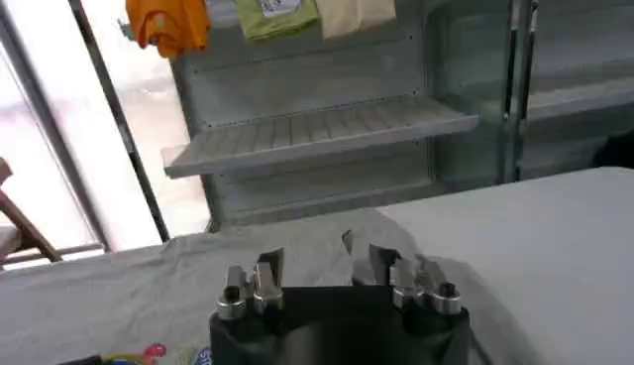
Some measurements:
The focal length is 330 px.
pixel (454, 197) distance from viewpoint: 41.6 cm.
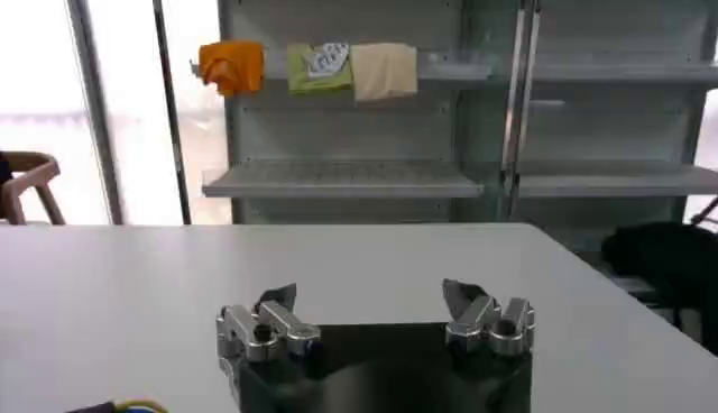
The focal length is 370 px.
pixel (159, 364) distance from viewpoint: 32.4 cm.
